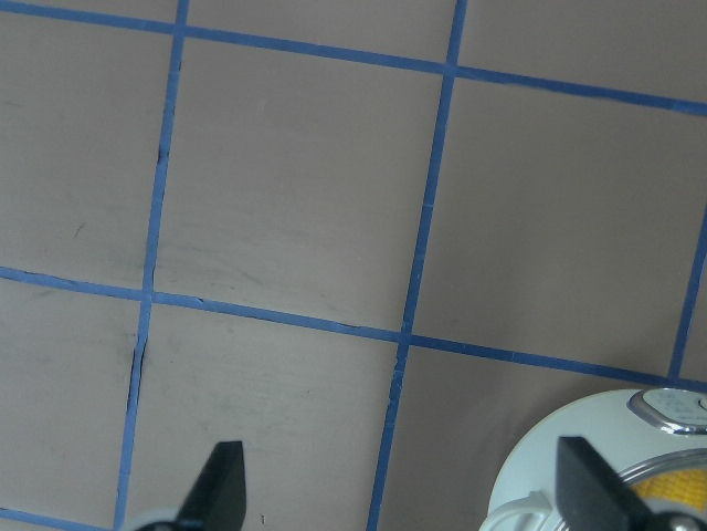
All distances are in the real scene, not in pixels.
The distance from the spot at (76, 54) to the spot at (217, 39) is 12.7 cm.
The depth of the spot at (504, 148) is 44.1 cm.
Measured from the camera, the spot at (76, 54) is 45.2 cm away.
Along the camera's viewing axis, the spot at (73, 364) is 47.6 cm out.
